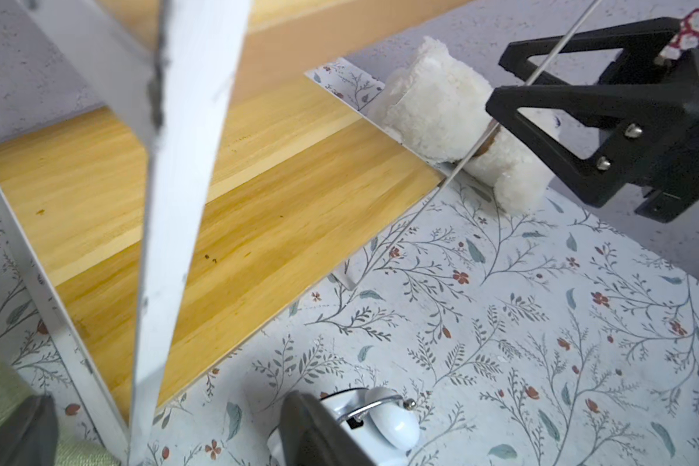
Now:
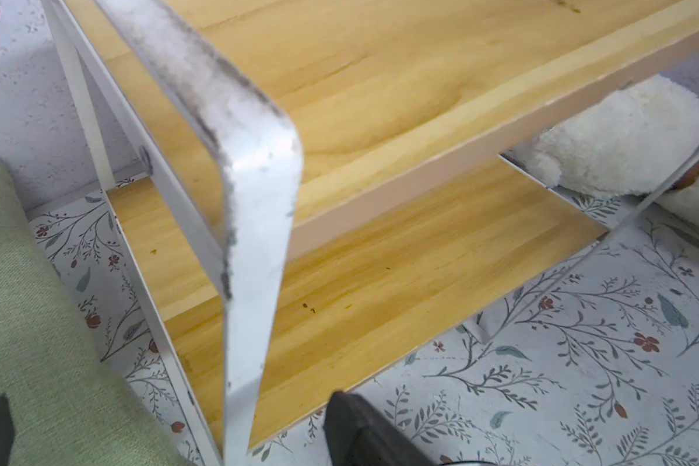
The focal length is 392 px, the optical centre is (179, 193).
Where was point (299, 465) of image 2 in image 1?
[198, 425]
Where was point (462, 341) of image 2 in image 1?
[334, 290]
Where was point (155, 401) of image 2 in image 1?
[46, 386]
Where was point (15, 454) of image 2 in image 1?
out of view
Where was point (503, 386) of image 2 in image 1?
[366, 324]
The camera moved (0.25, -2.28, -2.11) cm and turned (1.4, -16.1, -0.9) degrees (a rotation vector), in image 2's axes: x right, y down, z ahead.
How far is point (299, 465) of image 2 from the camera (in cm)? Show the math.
Match in image 1: (198, 425)
Lens distortion: small, but non-square pixels can throw off triangulation
Estimated depth ≈ 32.4 cm
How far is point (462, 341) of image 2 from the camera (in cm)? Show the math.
Match in image 1: (334, 290)
Lens distortion: small, but non-square pixels can throw off triangulation
Estimated depth ≈ 37.5 cm
